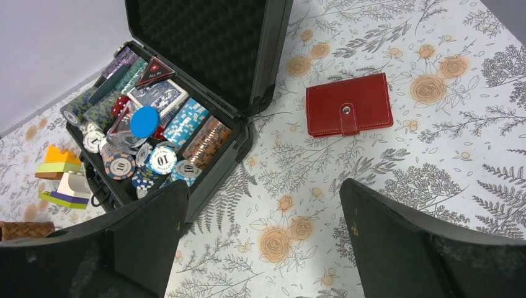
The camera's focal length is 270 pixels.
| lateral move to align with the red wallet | 11 centimeters right. |
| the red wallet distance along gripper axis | 19 centimeters. |
